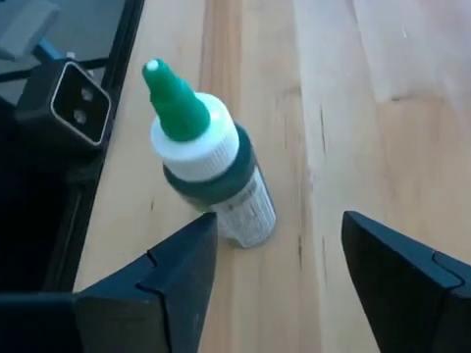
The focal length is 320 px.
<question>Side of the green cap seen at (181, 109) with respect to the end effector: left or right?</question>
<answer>Pretty sure it's left.</answer>
